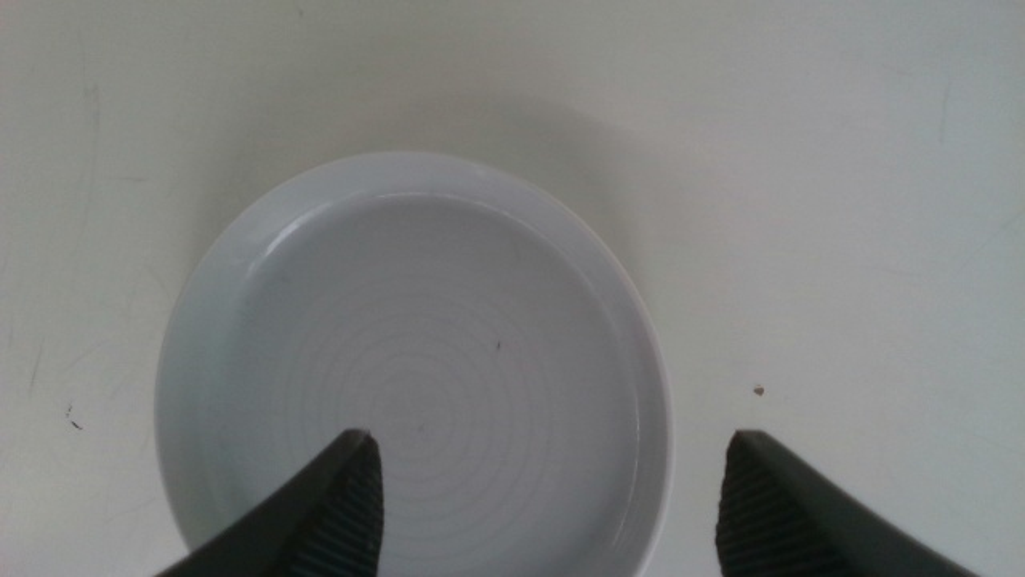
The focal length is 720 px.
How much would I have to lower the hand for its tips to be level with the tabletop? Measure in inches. About 5.2 in
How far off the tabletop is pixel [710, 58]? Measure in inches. About 0.0 in
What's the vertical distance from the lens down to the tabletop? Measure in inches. About 9.8 in
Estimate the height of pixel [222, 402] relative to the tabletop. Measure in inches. About 0.6 in
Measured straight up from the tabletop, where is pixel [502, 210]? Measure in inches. About 0.6 in
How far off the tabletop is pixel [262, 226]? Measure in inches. About 0.7 in
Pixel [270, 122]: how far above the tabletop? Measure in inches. About 0.0 in
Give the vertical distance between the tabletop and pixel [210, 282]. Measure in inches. About 0.8 in
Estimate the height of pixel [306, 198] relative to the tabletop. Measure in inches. About 0.7 in
